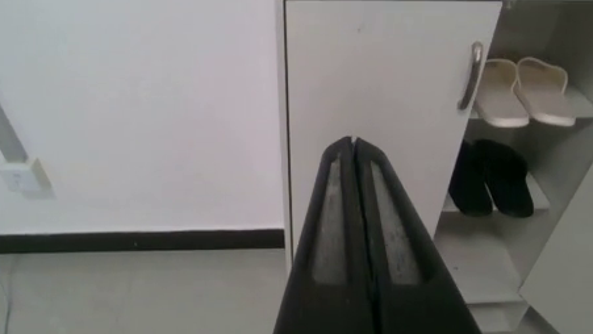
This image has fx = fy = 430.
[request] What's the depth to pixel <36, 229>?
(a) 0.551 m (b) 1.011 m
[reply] (b) 1.011 m
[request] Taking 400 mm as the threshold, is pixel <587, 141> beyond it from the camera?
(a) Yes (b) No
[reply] (a) Yes
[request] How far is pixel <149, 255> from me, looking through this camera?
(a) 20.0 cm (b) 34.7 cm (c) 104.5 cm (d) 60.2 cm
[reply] (c) 104.5 cm
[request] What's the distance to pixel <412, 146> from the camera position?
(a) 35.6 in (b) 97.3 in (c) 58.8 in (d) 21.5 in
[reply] (d) 21.5 in
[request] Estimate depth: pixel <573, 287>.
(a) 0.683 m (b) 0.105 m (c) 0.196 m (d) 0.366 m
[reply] (a) 0.683 m
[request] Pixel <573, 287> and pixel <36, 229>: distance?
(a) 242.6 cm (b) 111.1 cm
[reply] (b) 111.1 cm
